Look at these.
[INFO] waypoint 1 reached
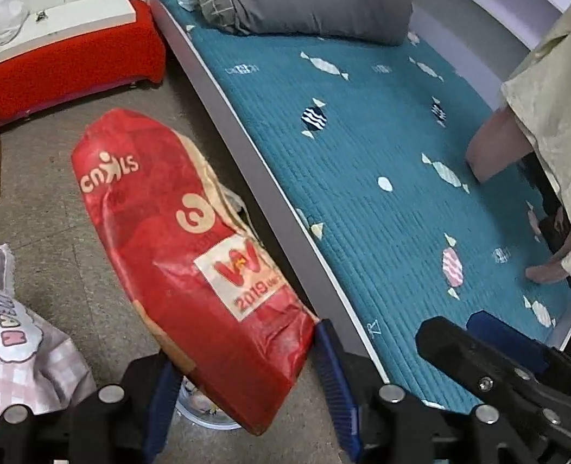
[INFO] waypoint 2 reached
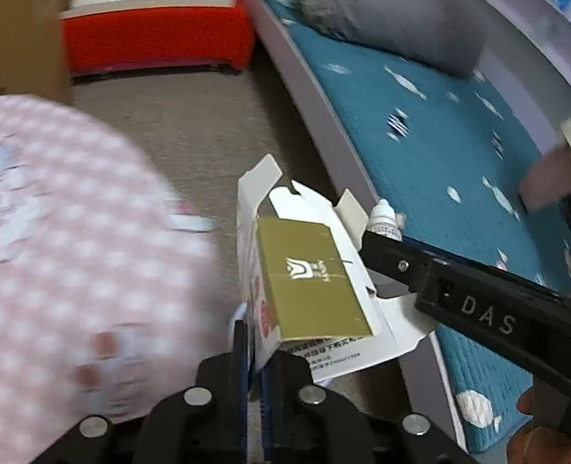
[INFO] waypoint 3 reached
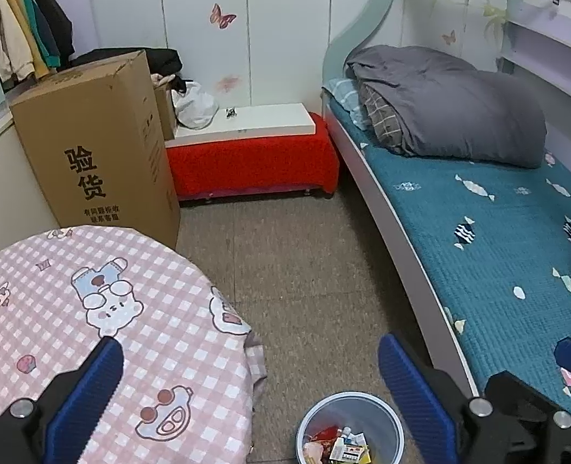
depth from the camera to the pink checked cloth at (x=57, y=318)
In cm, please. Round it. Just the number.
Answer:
34
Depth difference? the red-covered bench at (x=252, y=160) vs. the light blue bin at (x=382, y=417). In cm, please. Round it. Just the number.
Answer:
77
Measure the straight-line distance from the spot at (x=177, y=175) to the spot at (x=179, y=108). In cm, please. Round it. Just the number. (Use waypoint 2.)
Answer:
35
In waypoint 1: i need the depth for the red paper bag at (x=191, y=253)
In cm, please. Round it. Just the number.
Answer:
10
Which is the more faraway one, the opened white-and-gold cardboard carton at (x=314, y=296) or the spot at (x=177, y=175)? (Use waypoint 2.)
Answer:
spot at (x=177, y=175)
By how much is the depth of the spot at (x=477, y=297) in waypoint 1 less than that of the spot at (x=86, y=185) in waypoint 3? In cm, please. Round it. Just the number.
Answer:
34
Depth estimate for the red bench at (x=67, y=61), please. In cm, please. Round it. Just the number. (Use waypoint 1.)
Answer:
93
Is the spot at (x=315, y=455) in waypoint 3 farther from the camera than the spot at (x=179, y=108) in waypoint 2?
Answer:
nope
